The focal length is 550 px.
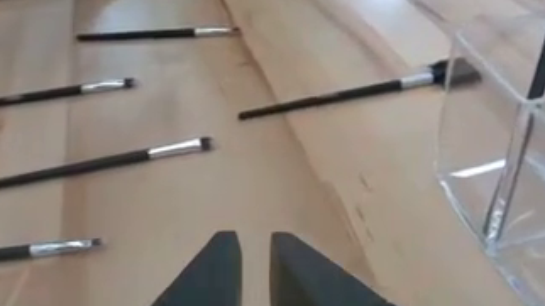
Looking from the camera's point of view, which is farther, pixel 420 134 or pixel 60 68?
pixel 60 68

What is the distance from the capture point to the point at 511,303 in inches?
9.19

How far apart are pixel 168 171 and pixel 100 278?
0.260 feet

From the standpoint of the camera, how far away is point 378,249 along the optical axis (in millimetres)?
258

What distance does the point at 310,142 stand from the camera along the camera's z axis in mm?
323

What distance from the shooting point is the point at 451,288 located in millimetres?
240

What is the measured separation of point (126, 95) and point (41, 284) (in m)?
0.164

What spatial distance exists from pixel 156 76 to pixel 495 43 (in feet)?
0.773

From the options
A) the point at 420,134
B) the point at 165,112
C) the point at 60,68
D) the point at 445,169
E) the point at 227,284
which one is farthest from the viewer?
the point at 60,68

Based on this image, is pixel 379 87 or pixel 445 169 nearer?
pixel 445 169

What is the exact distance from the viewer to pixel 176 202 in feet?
0.945

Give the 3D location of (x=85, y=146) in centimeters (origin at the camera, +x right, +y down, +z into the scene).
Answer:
(-11.7, -0.4, 33.2)

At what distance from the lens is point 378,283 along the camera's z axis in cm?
24.3

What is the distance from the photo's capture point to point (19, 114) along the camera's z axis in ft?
1.198

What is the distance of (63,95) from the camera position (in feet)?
1.248

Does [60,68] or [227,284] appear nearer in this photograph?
[227,284]

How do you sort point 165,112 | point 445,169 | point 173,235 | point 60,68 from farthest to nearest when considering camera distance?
1. point 60,68
2. point 165,112
3. point 445,169
4. point 173,235

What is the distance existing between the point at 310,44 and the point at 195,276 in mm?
349

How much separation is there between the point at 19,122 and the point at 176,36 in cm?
14.5

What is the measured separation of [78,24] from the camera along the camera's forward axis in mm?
473

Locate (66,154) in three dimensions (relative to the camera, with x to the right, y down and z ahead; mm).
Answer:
(-128, 1, 327)

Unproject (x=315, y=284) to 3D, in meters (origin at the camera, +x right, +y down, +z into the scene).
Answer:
(0.006, 0.019, 0.082)

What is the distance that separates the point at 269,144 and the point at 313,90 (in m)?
0.063
